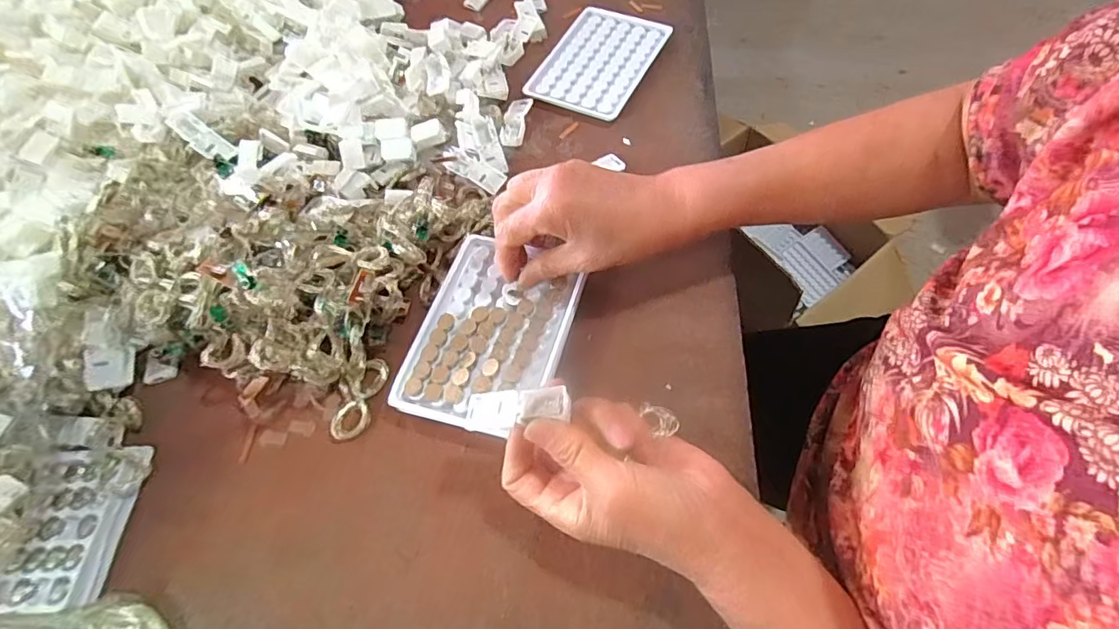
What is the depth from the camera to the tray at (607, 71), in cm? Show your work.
Opposite edges: (523, 93), (672, 27)
Real size parallel to the image plane ≈ 15.3 cm
Size in pixels = √((672 − 523)² + (93 − 27)²) = 163 px
Focal length ≈ 550 px
Distance from the camera = focal length × real size / size in pixels = 550 × 15.3 / 163 = 51.6 cm
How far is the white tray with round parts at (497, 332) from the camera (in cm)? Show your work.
Opposite edges: (493, 239), (419, 418)
Real size parallel to the image plane ≈ 12.8 cm
Size in pixels = √((493 − 419)² + (418 − 239)²) = 194 px
Distance from the camera = focal length × real size / size in pixels = 550 × 12.8 / 194 = 36.3 cm
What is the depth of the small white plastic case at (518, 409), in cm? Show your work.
Opposite edges: (466, 417), (570, 405)
Real size parallel to the image plane ≈ 5.6 cm
Size in pixels = √((570 − 466)² + (417 − 405)²) = 105 px
Distance from the camera = focal length × real size / size in pixels = 550 × 5.6 / 105 = 29.3 cm
